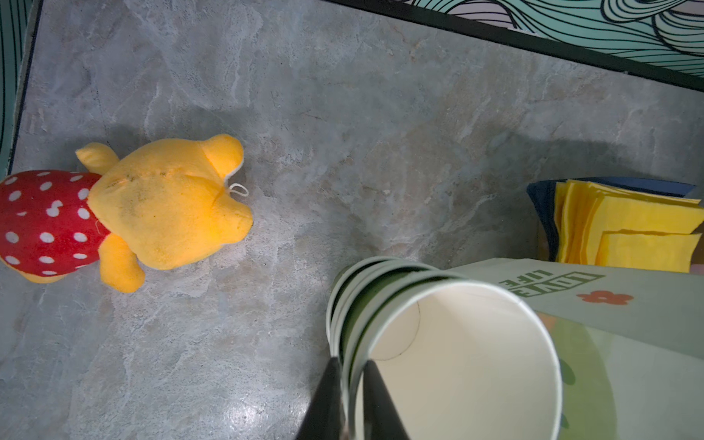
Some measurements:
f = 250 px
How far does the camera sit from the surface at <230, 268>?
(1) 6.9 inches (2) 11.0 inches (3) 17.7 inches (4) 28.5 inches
(2)
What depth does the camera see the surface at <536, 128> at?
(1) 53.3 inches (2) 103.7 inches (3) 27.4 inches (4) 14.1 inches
(4)
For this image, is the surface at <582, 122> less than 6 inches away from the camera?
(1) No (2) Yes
(1)
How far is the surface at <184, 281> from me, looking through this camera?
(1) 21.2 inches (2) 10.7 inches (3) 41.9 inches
(2)
